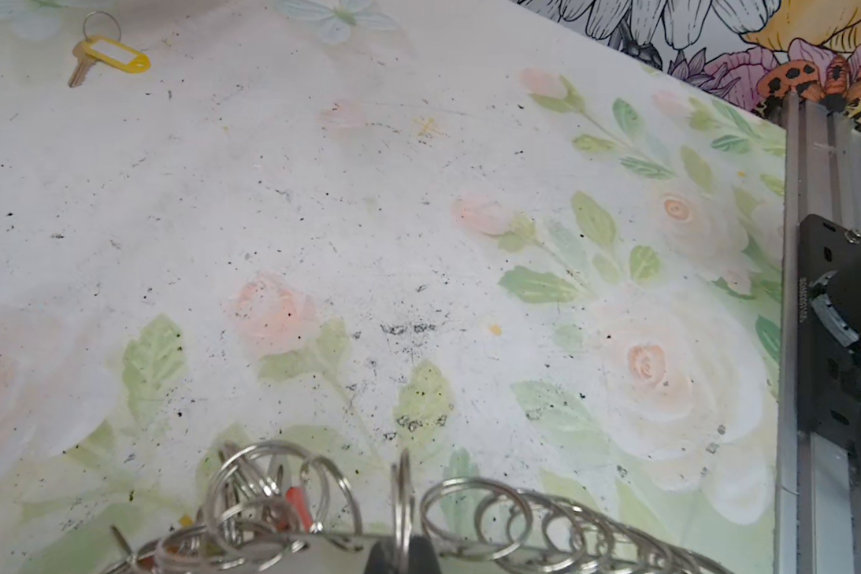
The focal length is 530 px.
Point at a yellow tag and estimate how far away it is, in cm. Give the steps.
Pixel: (99, 46)
Opposite edges: (85, 42), (149, 68)
Size in pixels = √((149 − 85)² + (68 − 42)²) = 69 px
Real size ≈ 5.2 cm
Depth = focal length × real size / size in pixels = 530 × 5.2 / 69 = 39.9 cm
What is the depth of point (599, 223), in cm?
39.0
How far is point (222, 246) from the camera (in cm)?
31.3
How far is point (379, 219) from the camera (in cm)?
35.1
